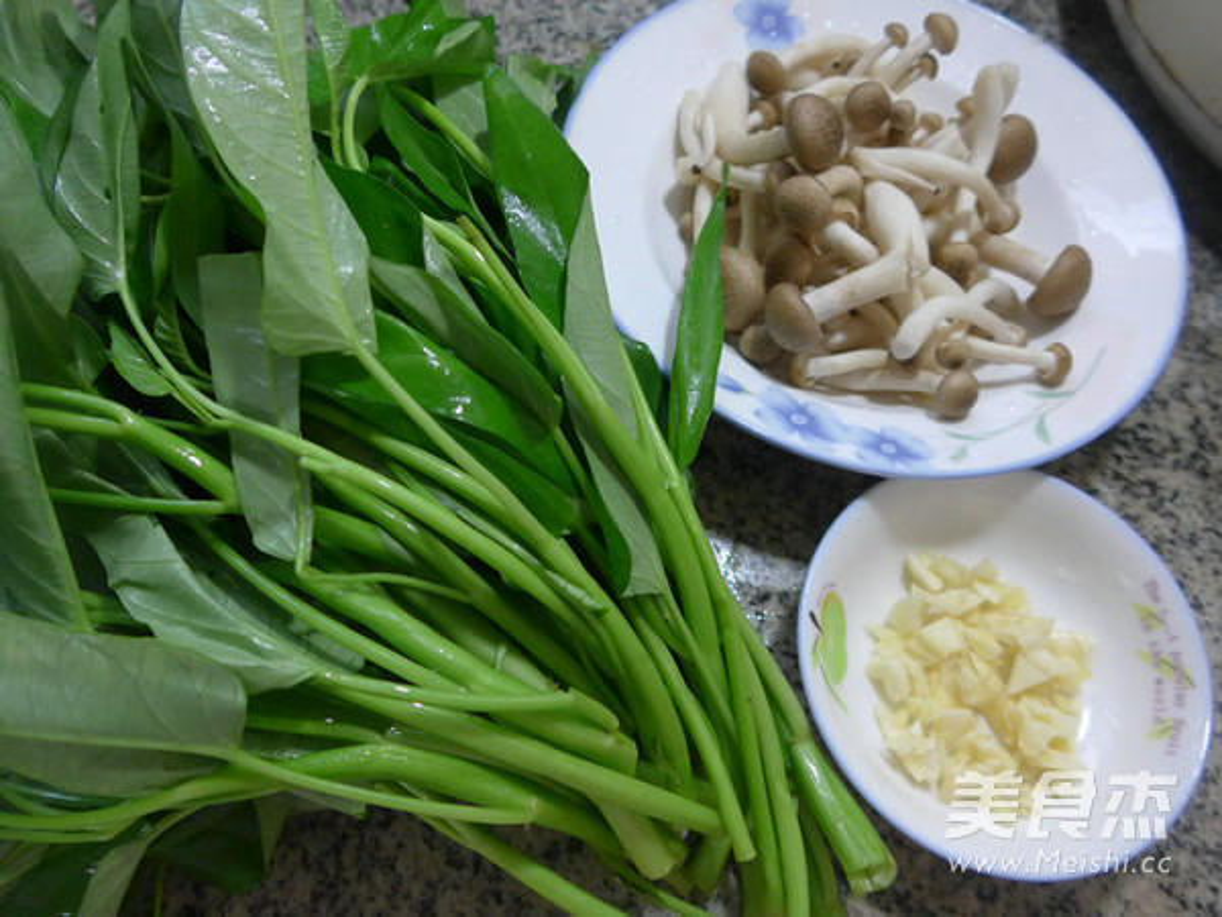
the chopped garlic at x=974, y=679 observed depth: 13.9 inches.
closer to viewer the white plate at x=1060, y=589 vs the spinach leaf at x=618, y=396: The spinach leaf.
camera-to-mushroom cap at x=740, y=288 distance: 14.9 inches.
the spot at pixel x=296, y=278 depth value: 11.4 inches.
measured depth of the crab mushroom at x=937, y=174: 15.9 inches.
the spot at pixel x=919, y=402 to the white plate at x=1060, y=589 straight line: 2.5 inches.
